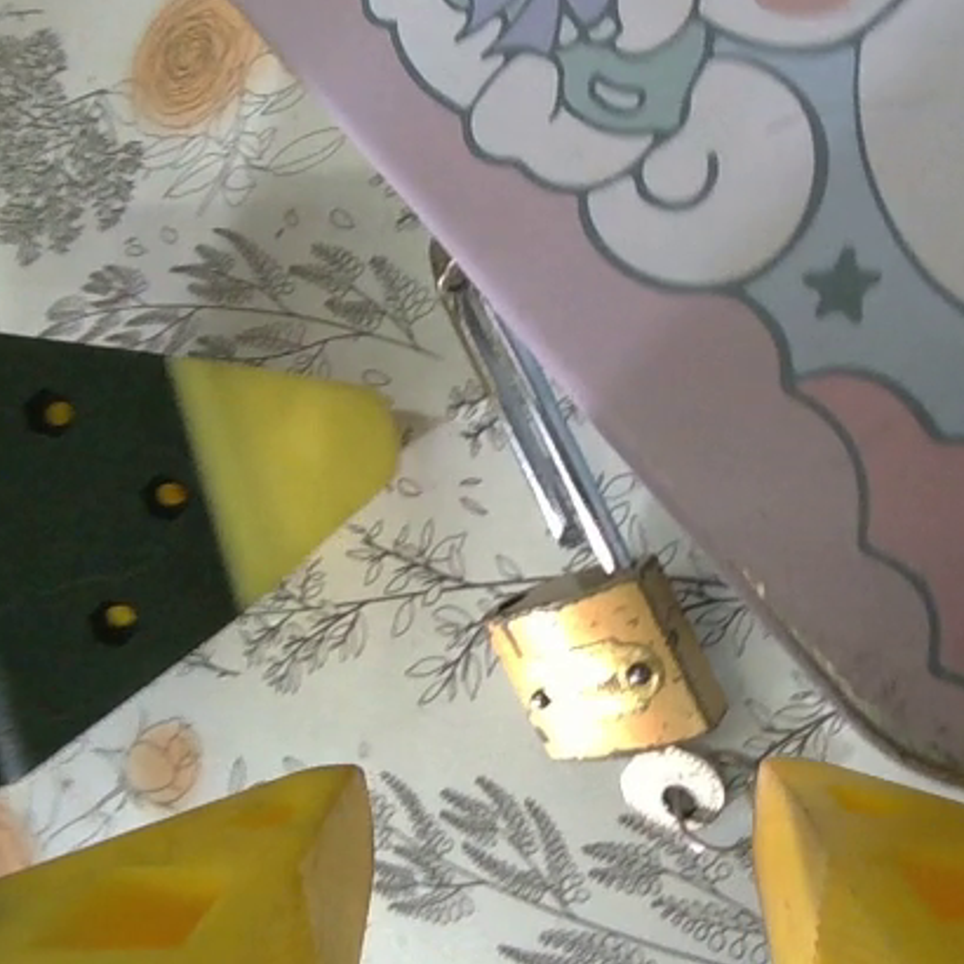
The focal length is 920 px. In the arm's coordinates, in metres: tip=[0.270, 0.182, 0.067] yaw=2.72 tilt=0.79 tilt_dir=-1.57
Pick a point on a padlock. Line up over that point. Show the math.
Padlock: pixel (600, 654)
Going straight down, the gripper lands at: (697, 774)
Gap right in the picture ≈ -0.008 m
Gap up in the picture ≈ 0.017 m
Picture right, in the arm's axes = (cos(yaw), sin(yaw)) = (cos(2.72), sin(2.72)) = (-0.912, 0.409)
Picture up, in the arm's axes = (-sin(yaw), cos(yaw)) = (-0.409, -0.912)
Move = gap right · picture right + gap up · picture up = -0.008 · (-0.912, 0.409) + 0.017 · (-0.409, -0.912) = (0.000, -0.019) m
Target = tip + move = (0.270, 0.182) + (0.000, -0.019) = (0.270, 0.163) m
Length of the move = √(0.000² + (-0.019)²) = 0.019 m
Lined up already (within 0.02 m)? 0.019 < 0.02, so yes
